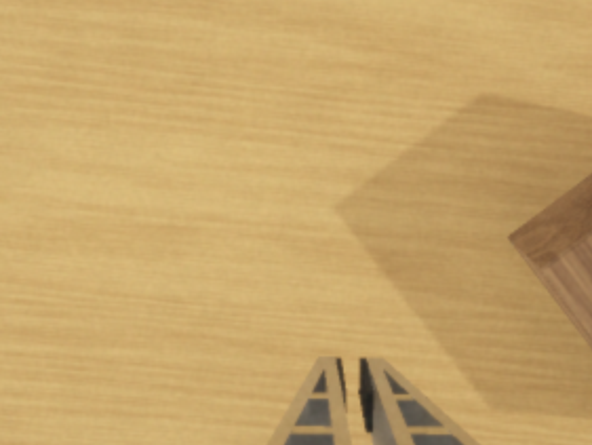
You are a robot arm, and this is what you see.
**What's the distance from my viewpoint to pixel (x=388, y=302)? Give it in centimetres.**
Somewhere near 23.5 cm.

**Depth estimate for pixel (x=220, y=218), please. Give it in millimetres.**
Roughly 232 mm from the viewpoint.

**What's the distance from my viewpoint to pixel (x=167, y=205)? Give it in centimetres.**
Roughly 23.1 cm.

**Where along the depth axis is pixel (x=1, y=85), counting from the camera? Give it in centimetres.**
It's 22.7 cm away.

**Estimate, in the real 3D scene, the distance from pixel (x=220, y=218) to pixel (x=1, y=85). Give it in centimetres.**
It's about 6.6 cm.

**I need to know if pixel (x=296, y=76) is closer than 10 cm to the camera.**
no

